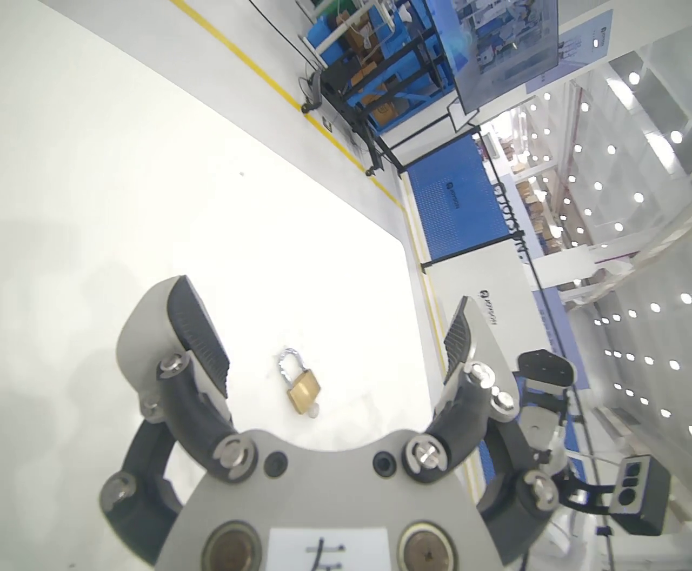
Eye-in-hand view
**The surface at (386, 177) is how far from the surface at (313, 193)?**
3.08 m

**Farther one, the surface at (310, 28) or the surface at (592, 185)?**
The surface at (592, 185)

**Range to the surface at (394, 157)?**
3.50 m

**Does the surface at (433, 132) lie farther from the camera than the surface at (404, 62)? Write 1 for yes and 0 for no.**
1

